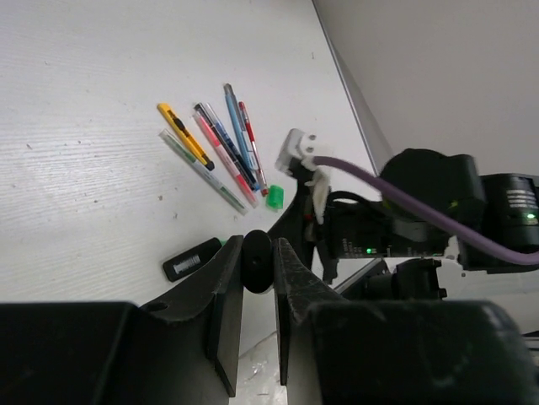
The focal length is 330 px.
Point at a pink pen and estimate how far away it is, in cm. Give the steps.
Pixel: (199, 118)
Opposite edges: (195, 112), (256, 205)
Apparent size = √((256 − 195)² + (205 − 112)²) = 111 px
Physical size ≈ 15.5 cm
Distance = focal length × physical size ÷ apparent size = 330 × 15.5 ÷ 111 = 46.1 cm
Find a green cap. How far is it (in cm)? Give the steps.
Pixel: (275, 196)
Opposite edges: (274, 185), (274, 210)
Apparent size = 210 − 185 = 25 px
Physical size ≈ 3.9 cm
Distance = focal length × physical size ÷ apparent size = 330 × 3.9 ÷ 25 = 51.5 cm
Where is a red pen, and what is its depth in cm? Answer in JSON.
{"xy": [261, 176], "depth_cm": 49.9}
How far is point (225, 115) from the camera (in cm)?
48.9
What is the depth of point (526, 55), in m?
0.667
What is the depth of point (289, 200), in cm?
54.0
